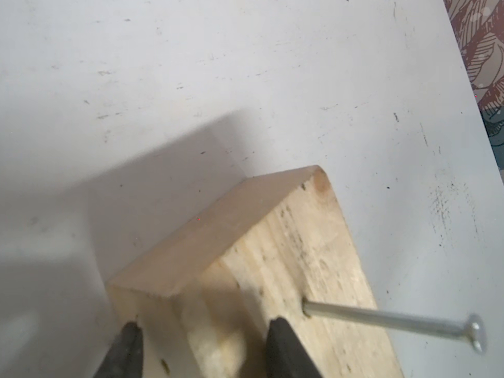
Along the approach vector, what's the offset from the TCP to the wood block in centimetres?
1.6
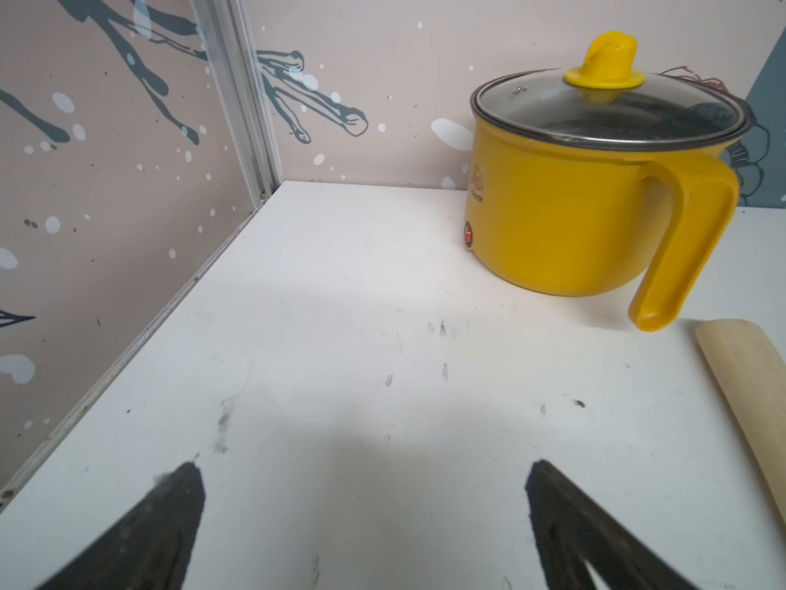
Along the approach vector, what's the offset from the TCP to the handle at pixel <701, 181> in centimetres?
11.0
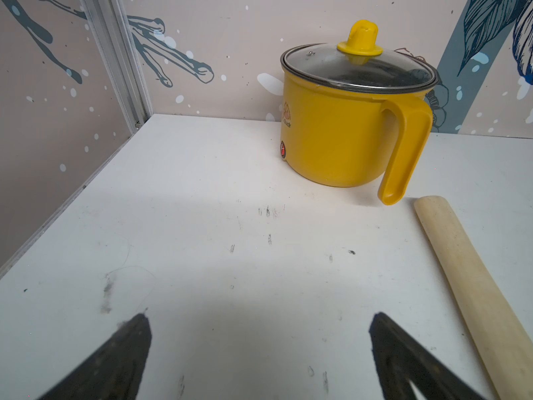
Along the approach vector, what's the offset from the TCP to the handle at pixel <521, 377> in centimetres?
1.7
